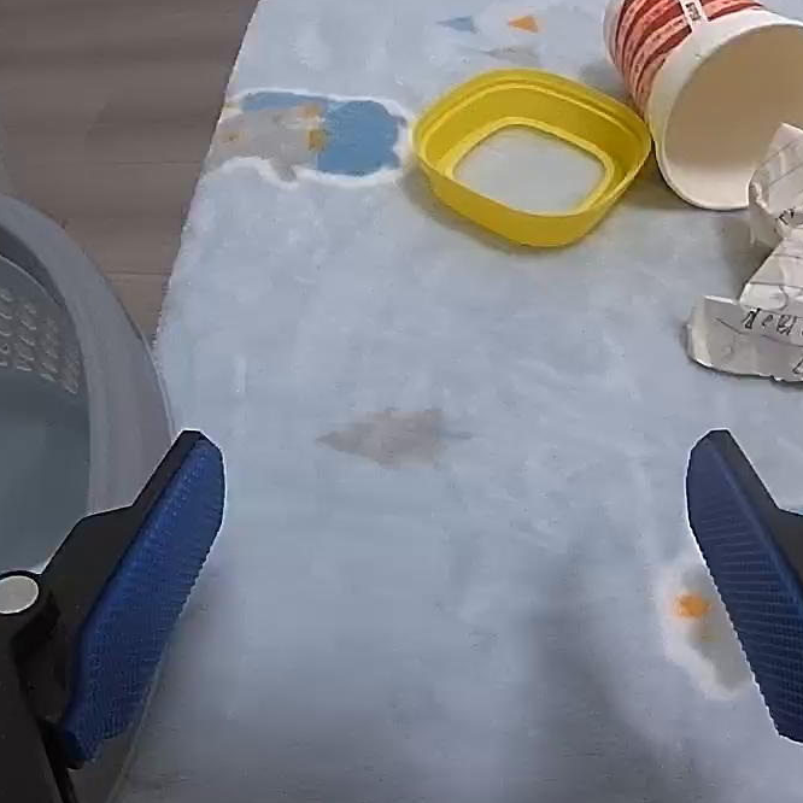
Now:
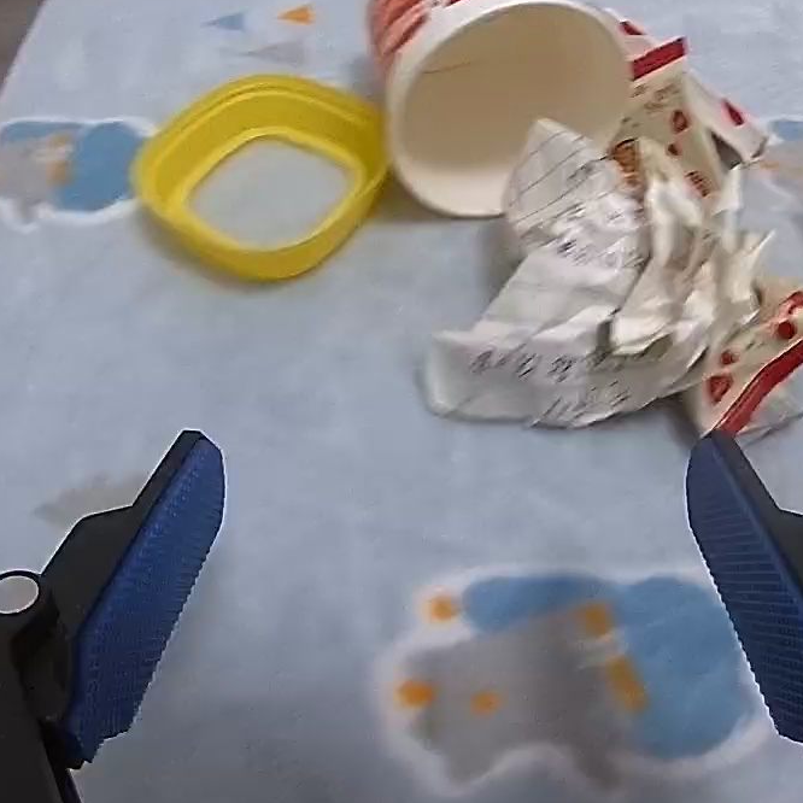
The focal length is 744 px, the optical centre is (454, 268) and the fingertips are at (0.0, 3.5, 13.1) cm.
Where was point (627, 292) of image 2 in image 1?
out of view
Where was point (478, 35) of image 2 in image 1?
[739, 47]
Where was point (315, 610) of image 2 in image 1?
[604, 532]
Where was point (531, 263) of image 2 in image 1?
[793, 237]
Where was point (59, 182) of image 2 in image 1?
[316, 148]
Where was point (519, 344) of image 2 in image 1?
[781, 305]
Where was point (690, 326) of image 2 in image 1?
out of view
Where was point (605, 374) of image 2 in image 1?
out of view
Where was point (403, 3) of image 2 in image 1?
[659, 16]
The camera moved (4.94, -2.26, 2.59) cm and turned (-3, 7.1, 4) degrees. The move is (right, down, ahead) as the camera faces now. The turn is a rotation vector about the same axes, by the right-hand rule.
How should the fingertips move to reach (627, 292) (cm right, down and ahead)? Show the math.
In image 1: out of view, so can't triangulate
Depth ≈ 17.3 cm
Right of the camera = (x - centre x) · depth / focal length = (627 - 454) · 17.3 / 744 = 4.0 cm
Down from the camera = (y - centre y) · depth / focal length = (292 - 268) · 17.3 / 744 = 0.6 cm
From the fingertips = (right, down, depth) - fingertips = (4.0, 0.6, 17.3) - (0.0, 3.5, 13.1) = (4.0, -2.9, 4.2) cm
Is that point where the fingertips would close? no
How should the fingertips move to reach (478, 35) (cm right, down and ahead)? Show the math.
In image 1: (739, 47)
Lens distortion: too large to triangulate
Depth ≈ 18.3 cm
Right of the camera ≈ 0.6 cm
Down from the camera ≈ -5.9 cm
From the fingertips = (right, down, depth) - fingertips = (0.6, -5.9, 18.3) - (0.0, 3.5, 13.1) = (0.6, -9.4, 5.2) cm
Is that point where the fingertips would close? no
